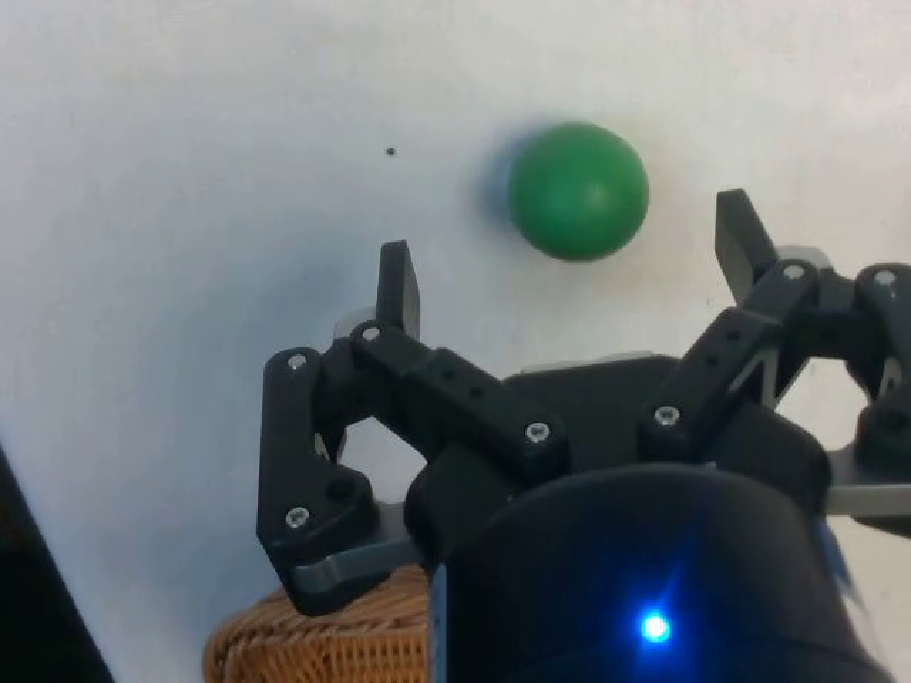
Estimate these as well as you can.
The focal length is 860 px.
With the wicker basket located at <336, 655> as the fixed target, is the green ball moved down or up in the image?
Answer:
down
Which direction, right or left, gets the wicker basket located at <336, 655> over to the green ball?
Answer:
right
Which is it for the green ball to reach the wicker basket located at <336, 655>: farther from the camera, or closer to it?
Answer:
farther
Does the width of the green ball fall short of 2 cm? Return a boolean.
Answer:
false
